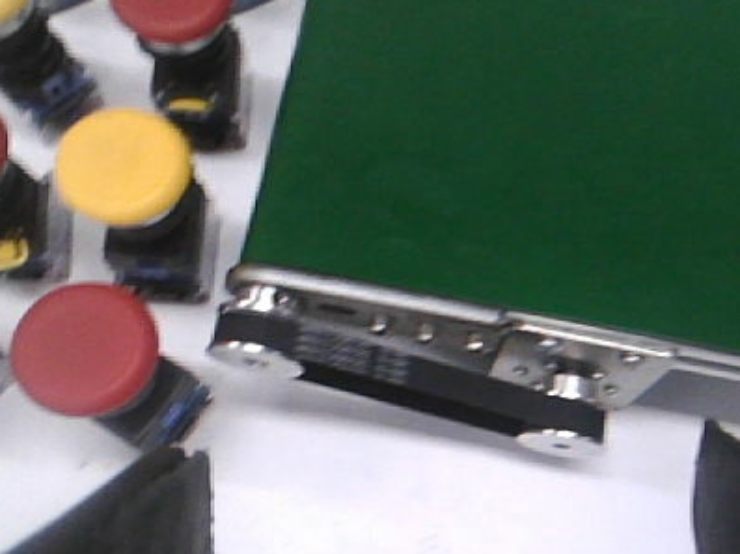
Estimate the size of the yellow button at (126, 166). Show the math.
Real size: about 3.7 cm
Edge pixels: (54, 166), (191, 166)
Size in pixels = 191 - 54 = 137 px
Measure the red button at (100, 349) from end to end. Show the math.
Real size: about 3.7 cm
Edge pixels: (12, 349), (157, 349)
Size in pixels = 157 - 12 = 145 px
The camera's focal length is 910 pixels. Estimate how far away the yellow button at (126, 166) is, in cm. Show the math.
Depth = focal length * real size / size in pixels = 910 * 3.7 / 137 = 24.6 cm
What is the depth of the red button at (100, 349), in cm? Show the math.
Depth = focal length * real size / size in pixels = 910 * 3.7 / 145 = 23.2 cm
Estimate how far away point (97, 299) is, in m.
0.249
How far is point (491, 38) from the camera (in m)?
0.295
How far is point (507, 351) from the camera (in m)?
0.272
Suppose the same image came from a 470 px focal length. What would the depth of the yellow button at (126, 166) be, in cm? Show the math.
Depth = focal length * real size / size in pixels = 470 * 3.7 / 137 = 12.7 cm
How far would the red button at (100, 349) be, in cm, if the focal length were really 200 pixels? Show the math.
Depth = focal length * real size / size in pixels = 200 * 3.7 / 145 = 5.1 cm
